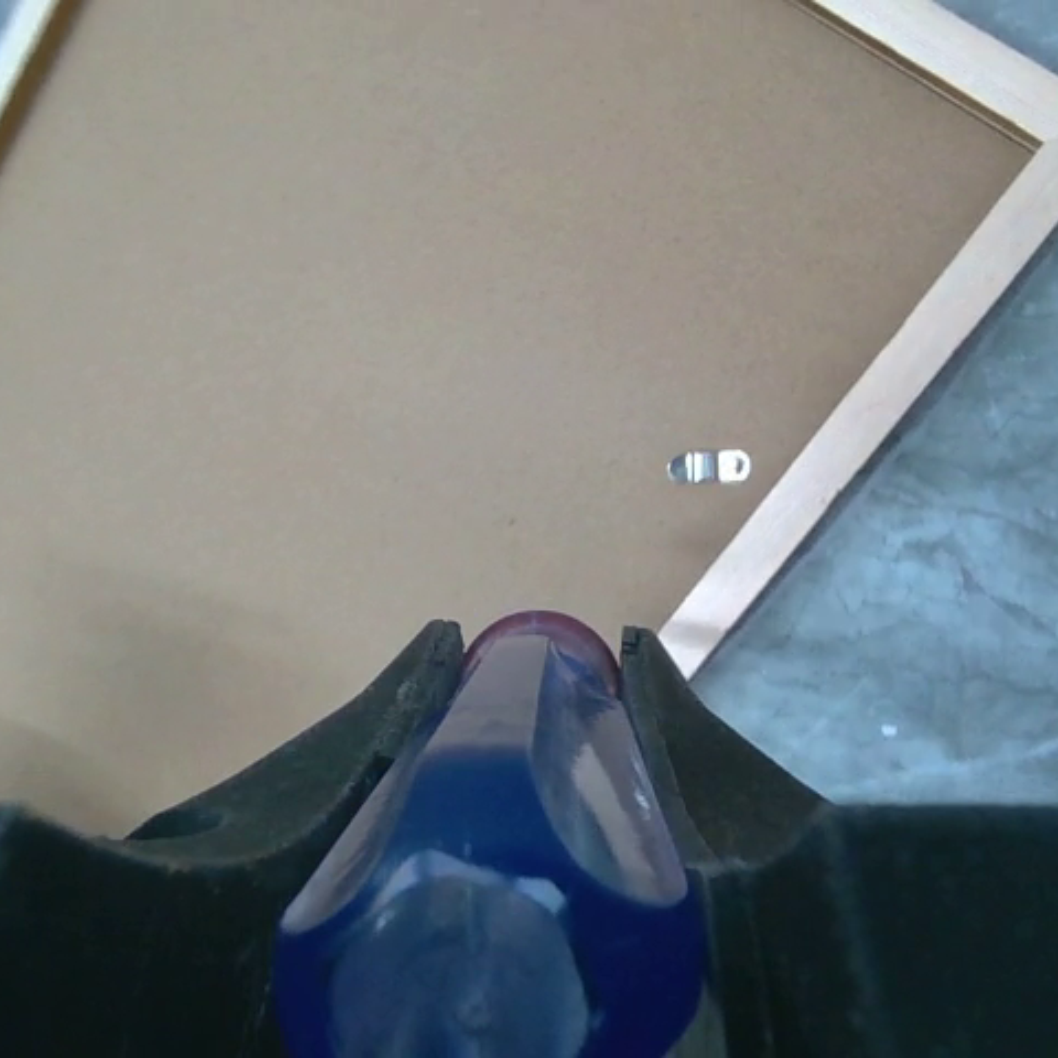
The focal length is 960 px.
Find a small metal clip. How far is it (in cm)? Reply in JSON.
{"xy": [695, 468], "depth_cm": 27.4}
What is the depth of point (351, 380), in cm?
31.0
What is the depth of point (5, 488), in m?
0.361
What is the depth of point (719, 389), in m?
0.272
